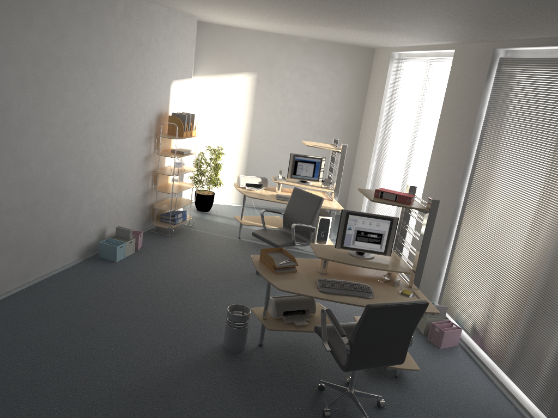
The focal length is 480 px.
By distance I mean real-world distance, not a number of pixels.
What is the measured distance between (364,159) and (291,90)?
1720 mm

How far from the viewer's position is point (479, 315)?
4.82 meters

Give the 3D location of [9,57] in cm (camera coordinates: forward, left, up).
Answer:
(414, 231, 130)

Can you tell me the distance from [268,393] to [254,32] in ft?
19.6

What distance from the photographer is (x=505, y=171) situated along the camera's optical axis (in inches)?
182

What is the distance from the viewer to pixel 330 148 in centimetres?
675

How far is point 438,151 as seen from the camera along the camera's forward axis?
19.0ft

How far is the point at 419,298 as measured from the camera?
4117mm

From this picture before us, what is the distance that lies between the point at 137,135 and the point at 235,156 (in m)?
2.50

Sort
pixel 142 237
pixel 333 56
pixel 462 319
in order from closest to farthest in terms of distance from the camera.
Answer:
pixel 462 319 → pixel 142 237 → pixel 333 56

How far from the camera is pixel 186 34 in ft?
22.2

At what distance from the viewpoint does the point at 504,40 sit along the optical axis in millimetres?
4587

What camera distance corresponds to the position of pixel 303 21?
5492 millimetres

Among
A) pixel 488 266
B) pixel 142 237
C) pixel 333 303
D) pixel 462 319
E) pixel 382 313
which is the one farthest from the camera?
pixel 142 237

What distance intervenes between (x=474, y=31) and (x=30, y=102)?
13.4ft

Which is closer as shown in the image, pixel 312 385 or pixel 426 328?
pixel 312 385

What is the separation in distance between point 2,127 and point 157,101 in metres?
2.46

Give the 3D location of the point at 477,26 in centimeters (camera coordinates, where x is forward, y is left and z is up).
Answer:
(399, -164, 151)

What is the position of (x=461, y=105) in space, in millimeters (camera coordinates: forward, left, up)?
(5369, -2025, 1147)

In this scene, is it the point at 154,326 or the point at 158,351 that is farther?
the point at 154,326

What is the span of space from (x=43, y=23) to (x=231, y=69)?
153 inches

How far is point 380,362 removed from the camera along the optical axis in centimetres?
346
